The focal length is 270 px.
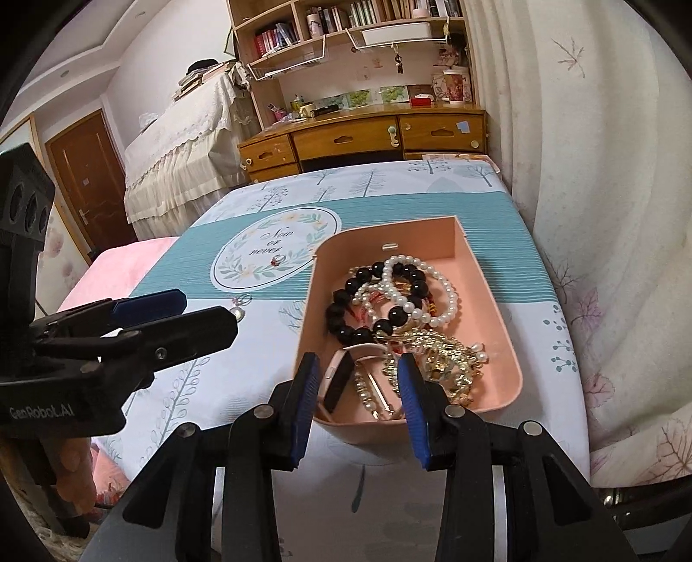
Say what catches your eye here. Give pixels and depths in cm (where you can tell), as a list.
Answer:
- red-stone ring (276,259)
- pink cushion (108,268)
- pink tray (493,302): 15.4 cm

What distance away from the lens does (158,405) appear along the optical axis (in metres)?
0.198

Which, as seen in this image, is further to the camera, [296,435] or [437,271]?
[437,271]

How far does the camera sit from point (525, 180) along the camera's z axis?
496 millimetres

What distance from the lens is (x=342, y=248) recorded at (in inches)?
9.93

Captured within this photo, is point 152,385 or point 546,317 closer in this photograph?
point 546,317

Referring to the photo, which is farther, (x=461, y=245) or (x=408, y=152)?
(x=408, y=152)

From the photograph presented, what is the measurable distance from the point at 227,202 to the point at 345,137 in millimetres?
683

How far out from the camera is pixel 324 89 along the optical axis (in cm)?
127.7

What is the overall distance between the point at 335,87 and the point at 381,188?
139.8cm

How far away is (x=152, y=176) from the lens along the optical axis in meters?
1.382

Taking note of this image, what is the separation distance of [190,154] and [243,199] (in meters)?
1.140

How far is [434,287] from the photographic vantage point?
0.780ft

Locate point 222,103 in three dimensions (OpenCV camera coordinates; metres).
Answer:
(-0.771, -1.101, 1.062)

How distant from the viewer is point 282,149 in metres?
1.116

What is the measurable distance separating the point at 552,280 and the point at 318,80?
169.4 centimetres

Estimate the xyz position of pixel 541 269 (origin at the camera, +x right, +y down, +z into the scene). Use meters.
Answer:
(0.190, -0.028, 0.226)

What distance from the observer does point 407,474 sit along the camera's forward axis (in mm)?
134
